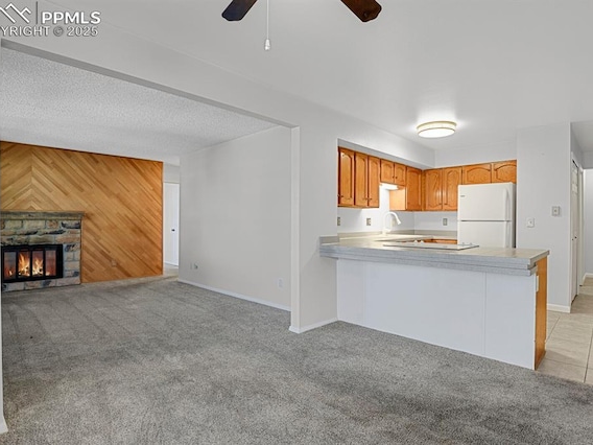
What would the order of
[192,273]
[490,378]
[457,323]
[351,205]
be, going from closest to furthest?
[490,378] → [457,323] → [351,205] → [192,273]

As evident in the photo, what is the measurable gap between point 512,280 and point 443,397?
119 centimetres

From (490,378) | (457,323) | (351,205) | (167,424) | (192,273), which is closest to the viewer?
(167,424)

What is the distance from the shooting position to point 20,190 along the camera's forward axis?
6083 mm

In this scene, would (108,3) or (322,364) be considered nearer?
(108,3)

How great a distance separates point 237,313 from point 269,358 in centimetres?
157

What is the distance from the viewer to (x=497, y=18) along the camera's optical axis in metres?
2.20

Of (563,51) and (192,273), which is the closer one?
(563,51)

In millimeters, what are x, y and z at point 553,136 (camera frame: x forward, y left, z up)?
(4493, -3396, 1136)

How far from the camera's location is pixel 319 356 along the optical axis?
3039mm

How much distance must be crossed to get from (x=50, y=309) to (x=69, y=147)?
312 cm

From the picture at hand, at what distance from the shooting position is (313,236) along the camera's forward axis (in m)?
3.88

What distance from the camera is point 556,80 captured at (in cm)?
315

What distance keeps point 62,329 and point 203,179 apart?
3321mm

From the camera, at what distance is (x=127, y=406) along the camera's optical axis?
224cm

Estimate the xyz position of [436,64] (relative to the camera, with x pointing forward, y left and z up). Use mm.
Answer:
(2854, -1169, 1315)

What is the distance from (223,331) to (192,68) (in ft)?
8.53

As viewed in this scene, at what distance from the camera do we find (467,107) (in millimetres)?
3878

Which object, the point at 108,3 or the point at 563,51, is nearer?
the point at 108,3

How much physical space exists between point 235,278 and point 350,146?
275cm

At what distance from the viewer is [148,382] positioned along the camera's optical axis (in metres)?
2.58

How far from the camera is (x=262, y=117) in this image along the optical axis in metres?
3.38

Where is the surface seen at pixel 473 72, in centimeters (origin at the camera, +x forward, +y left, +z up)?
(300, -155, 131)
